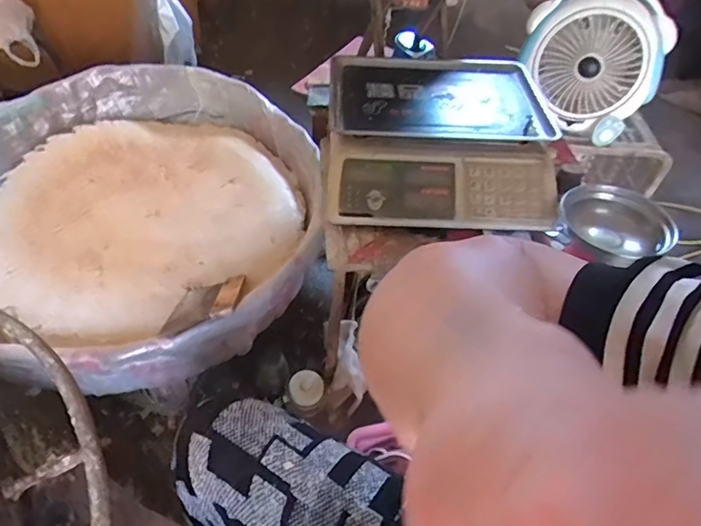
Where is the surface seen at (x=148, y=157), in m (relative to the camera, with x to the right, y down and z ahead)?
(-0.449, -0.235, 1.120)

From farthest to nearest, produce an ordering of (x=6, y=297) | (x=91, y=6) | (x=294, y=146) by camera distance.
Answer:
1. (x=91, y=6)
2. (x=294, y=146)
3. (x=6, y=297)

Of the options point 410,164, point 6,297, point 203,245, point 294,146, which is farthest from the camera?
point 294,146

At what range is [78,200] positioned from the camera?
1.01 metres

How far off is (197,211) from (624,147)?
88.6cm

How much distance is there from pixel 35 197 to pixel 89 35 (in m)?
0.86

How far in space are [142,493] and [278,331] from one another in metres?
0.44

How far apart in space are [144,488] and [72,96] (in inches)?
34.57

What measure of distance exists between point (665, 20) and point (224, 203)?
3.135 feet

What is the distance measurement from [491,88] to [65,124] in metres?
0.94

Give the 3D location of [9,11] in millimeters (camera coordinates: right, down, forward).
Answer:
(-889, -656, 1314)

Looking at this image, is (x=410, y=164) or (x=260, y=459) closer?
(x=260, y=459)

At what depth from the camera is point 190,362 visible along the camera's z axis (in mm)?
790

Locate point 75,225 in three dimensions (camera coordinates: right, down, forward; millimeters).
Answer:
(-527, -72, 965)

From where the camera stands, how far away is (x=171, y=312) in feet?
2.71

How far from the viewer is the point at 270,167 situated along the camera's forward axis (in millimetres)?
1105

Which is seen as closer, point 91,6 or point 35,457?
point 35,457

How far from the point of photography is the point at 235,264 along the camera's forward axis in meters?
0.94

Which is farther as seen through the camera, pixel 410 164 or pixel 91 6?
pixel 91 6

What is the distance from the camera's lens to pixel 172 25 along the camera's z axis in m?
1.54

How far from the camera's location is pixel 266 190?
3.501ft

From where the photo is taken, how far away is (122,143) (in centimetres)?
113.4

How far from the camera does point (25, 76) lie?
161.7 centimetres
